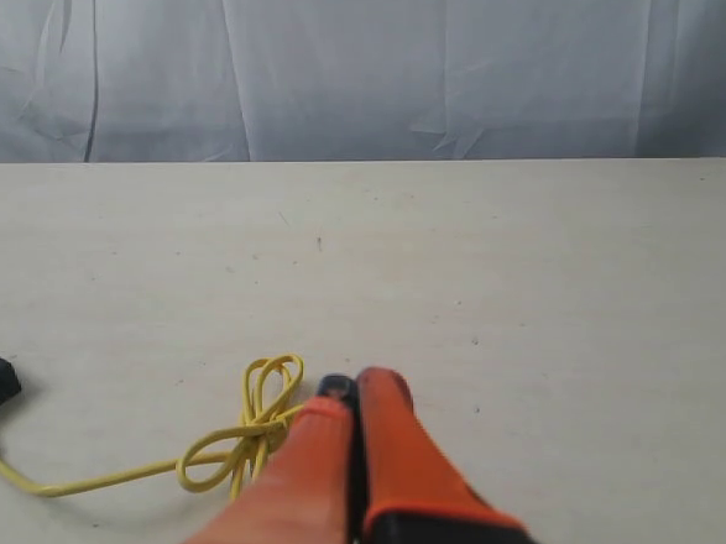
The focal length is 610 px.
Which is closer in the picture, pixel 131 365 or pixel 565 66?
pixel 131 365

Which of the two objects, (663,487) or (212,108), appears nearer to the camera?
(663,487)

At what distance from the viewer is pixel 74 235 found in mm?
574

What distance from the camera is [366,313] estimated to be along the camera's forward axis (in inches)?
17.89

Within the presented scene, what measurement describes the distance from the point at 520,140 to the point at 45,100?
1.954 ft

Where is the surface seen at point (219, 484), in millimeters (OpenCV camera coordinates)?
(-77, 114, 333)

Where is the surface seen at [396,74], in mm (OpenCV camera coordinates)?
(39, -230, 706)

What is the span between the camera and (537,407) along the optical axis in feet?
1.216

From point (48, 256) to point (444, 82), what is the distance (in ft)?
1.495

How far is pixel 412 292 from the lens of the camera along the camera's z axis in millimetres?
474

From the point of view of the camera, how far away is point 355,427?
9.7cm

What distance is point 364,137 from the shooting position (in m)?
0.754

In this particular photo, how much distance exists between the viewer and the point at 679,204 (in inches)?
22.58

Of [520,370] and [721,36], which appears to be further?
[721,36]

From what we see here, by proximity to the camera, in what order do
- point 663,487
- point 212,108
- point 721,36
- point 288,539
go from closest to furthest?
point 288,539
point 663,487
point 721,36
point 212,108

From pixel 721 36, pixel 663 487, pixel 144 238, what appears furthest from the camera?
pixel 721 36

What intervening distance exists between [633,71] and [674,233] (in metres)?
0.240

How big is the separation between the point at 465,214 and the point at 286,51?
30.2 cm

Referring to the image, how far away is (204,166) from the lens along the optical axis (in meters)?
0.701

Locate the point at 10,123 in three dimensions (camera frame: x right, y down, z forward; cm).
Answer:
(-45.9, -19.4, 79.5)

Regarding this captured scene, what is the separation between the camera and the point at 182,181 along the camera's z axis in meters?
0.667

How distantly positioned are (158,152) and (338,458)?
77.9 cm

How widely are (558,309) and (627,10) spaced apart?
385 millimetres
